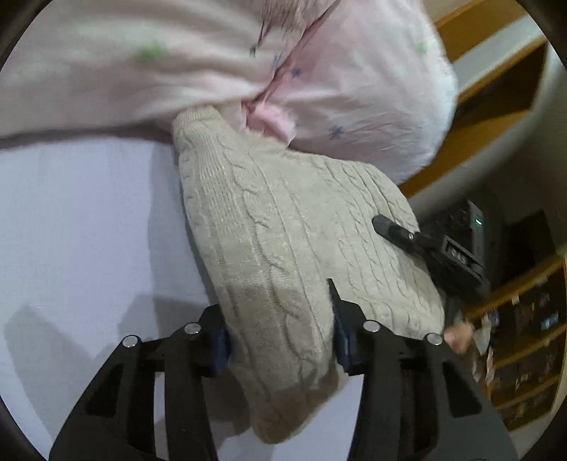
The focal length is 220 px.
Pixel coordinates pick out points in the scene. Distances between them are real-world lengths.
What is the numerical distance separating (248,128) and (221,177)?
12.8 cm

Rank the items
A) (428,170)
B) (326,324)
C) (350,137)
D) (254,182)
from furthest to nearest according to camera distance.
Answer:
1. (428,170)
2. (350,137)
3. (254,182)
4. (326,324)

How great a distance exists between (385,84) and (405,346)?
309 millimetres

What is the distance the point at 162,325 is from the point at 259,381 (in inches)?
2.54

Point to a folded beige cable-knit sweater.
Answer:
[284, 248]

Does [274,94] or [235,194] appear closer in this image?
[235,194]

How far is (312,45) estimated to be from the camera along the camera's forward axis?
175mm

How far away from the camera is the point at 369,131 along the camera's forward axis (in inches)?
11.12

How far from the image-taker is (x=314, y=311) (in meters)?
0.089

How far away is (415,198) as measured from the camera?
182.7 centimetres

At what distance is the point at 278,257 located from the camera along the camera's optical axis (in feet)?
0.318

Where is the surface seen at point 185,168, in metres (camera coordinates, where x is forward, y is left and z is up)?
(0.123, 0.059, 0.040)

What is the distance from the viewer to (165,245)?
0.125 meters

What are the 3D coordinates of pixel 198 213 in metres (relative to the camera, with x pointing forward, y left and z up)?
(0.108, 0.042, 0.010)

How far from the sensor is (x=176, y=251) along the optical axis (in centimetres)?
12.8

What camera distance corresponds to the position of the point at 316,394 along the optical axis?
0.264 ft

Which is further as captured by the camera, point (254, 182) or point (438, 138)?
point (438, 138)

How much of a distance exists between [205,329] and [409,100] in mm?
377

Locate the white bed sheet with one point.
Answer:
(81, 230)
